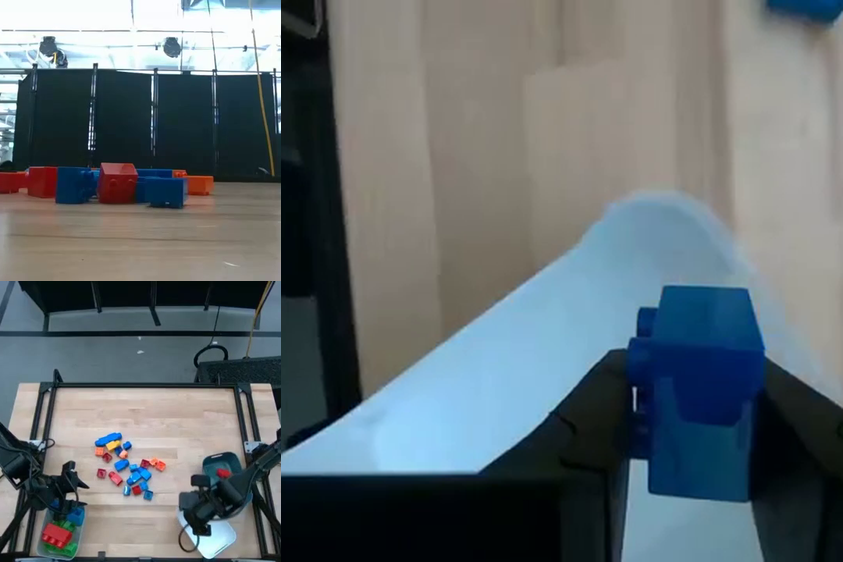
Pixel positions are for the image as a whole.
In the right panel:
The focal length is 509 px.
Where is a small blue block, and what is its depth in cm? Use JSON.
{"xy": [698, 383], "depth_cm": 8.2}
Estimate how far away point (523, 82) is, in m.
0.232
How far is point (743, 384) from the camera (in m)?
0.082
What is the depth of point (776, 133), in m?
0.226
